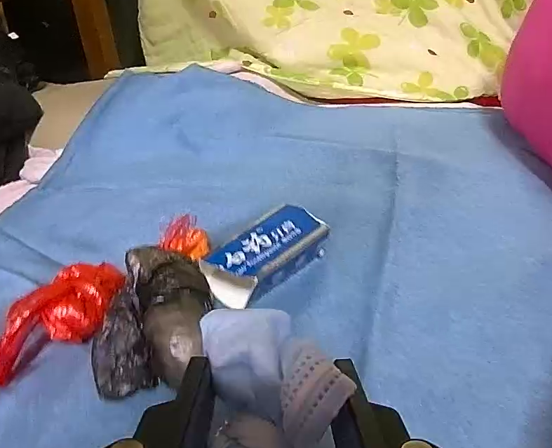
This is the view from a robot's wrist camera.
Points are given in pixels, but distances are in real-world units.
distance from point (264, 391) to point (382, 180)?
14.6in

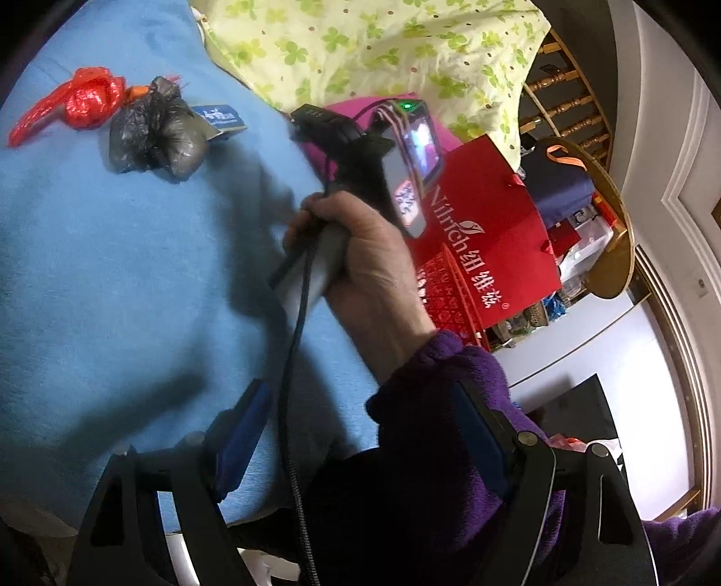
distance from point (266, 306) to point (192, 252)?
3.1in

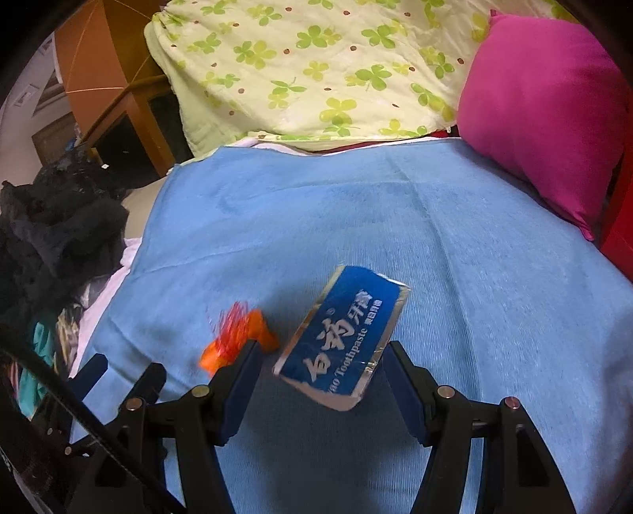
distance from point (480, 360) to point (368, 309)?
3.4in

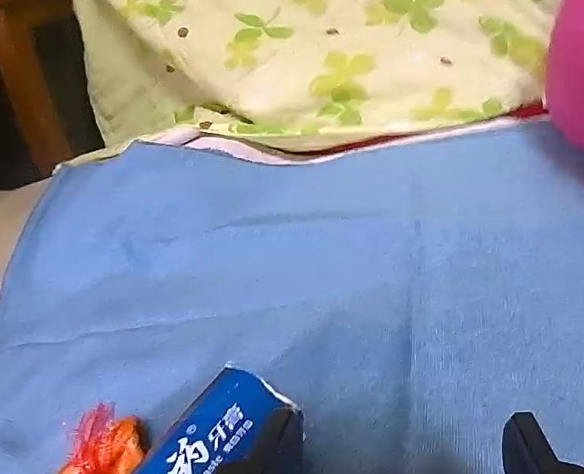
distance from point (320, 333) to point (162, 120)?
30.0in

